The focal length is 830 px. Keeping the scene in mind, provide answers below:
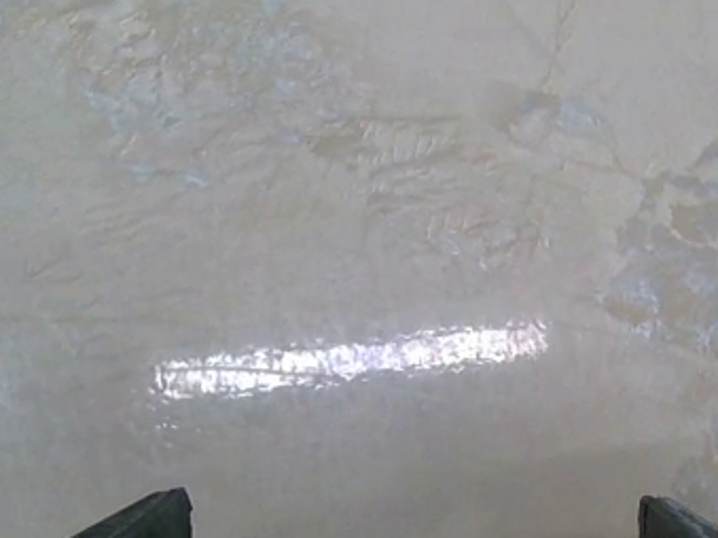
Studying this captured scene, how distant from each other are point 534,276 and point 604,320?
0.115 ft

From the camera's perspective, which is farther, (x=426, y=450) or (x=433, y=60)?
(x=433, y=60)

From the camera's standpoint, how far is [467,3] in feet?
1.115

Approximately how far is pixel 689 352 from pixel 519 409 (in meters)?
0.085

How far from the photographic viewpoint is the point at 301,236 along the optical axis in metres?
0.297

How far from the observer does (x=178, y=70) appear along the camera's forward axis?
29.9cm

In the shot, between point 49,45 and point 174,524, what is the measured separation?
0.202 m

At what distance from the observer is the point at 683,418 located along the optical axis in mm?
324

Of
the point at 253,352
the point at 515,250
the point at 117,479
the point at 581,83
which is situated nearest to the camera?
the point at 117,479

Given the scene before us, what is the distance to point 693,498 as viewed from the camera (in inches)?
12.46

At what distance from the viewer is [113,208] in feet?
0.923

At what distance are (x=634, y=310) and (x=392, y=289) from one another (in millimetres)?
104

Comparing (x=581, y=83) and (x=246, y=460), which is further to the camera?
(x=581, y=83)

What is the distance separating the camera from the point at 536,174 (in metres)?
0.331

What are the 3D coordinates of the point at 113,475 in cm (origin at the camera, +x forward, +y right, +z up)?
(26.1, -7.6, -6.5)

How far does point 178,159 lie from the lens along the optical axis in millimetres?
291

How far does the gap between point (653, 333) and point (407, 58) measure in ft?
0.481

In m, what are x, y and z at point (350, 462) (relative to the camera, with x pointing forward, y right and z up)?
(0.282, -0.003, -0.067)

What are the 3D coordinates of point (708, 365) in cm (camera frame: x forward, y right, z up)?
(33.4, 14.8, -4.0)

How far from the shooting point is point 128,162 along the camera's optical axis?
28.6 centimetres

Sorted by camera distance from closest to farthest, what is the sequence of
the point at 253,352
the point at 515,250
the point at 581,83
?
the point at 253,352 → the point at 515,250 → the point at 581,83

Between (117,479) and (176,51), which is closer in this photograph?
(117,479)

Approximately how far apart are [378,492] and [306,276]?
79 mm
